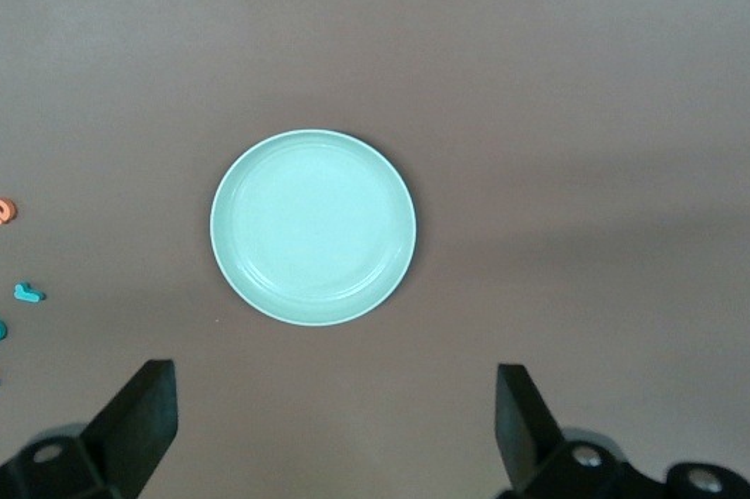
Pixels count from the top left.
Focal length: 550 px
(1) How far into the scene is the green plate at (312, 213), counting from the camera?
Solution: 54.6 cm
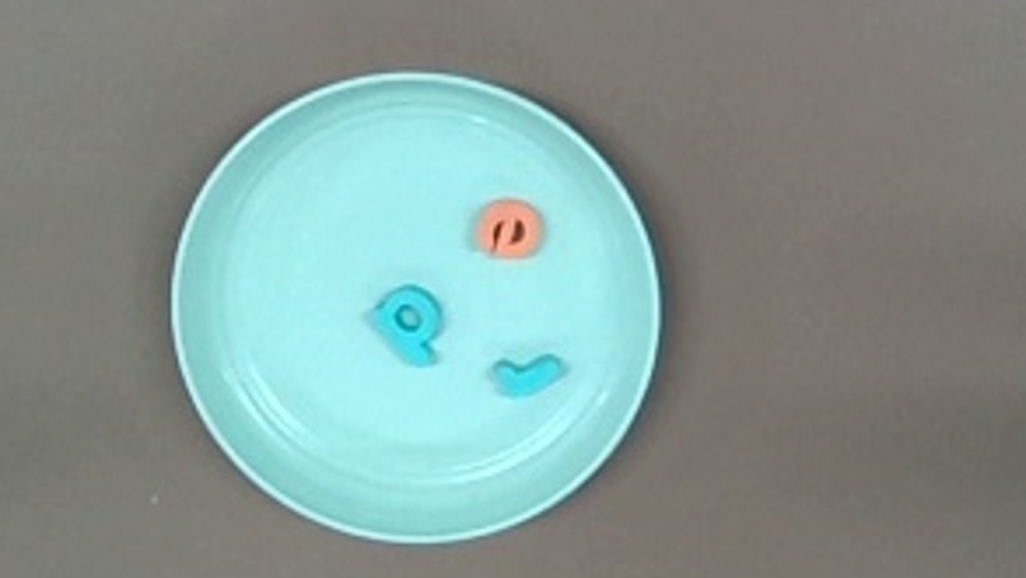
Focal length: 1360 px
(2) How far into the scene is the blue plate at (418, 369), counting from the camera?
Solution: 57.7 cm
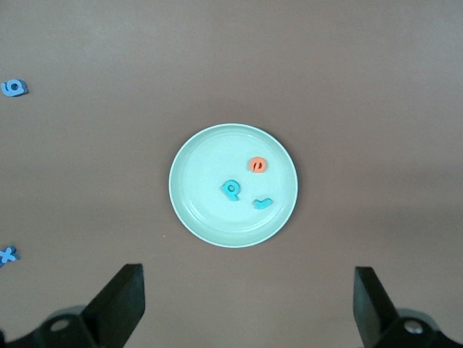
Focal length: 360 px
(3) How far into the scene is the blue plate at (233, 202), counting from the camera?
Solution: 57.7 cm
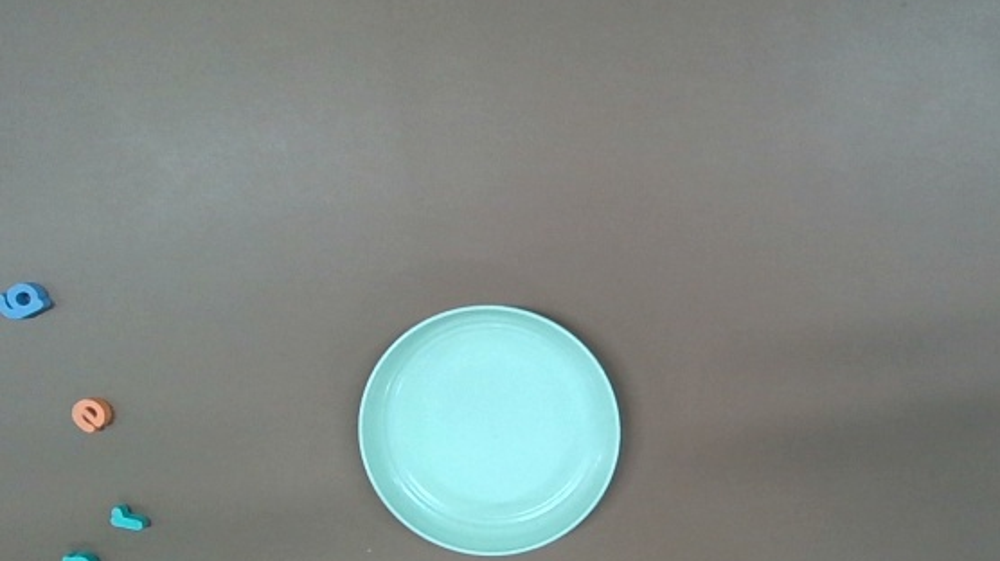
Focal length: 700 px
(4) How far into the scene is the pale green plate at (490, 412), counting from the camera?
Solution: 54.7 cm
